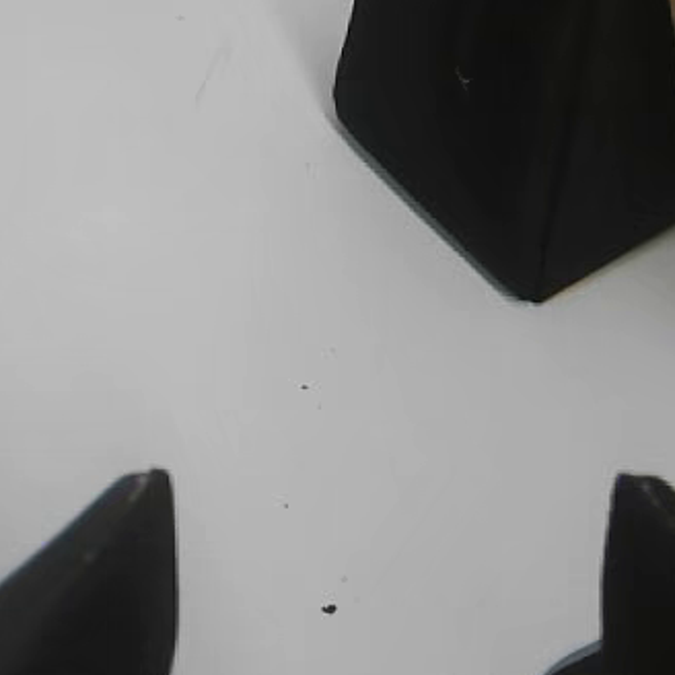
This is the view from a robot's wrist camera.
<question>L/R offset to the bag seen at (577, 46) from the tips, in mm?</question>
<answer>right by 71</answer>
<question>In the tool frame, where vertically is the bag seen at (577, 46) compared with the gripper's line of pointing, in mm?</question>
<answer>up by 19</answer>
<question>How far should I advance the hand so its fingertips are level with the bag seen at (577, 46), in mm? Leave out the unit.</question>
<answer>275</answer>
